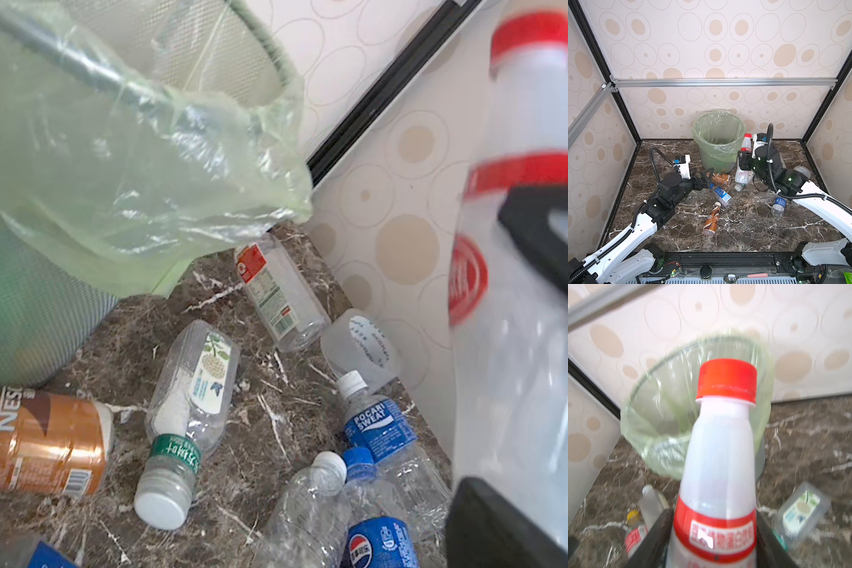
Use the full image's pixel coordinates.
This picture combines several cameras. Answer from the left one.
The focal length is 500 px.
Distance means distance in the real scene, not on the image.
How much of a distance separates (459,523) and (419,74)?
2.738 ft

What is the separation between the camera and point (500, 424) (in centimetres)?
19.9

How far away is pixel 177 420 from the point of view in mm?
407

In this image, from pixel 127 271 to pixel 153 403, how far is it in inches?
7.20

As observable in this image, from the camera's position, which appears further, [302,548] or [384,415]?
[384,415]

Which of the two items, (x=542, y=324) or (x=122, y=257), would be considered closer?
(x=542, y=324)

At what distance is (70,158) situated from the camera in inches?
6.88

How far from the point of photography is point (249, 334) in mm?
611

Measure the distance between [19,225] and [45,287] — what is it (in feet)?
0.18

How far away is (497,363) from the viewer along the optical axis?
0.20 meters

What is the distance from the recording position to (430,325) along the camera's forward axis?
2.737 feet

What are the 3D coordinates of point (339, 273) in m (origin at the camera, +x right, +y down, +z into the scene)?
(0.088, -0.022, 0.931)

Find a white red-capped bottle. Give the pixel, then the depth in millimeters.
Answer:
[533,319], 195 millimeters

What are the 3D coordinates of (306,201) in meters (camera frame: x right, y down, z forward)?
(0.009, -0.038, 0.252)

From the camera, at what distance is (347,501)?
508mm

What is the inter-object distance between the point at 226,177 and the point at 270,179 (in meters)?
0.03

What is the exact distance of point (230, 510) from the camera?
0.46m

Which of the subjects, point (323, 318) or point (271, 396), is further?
point (323, 318)
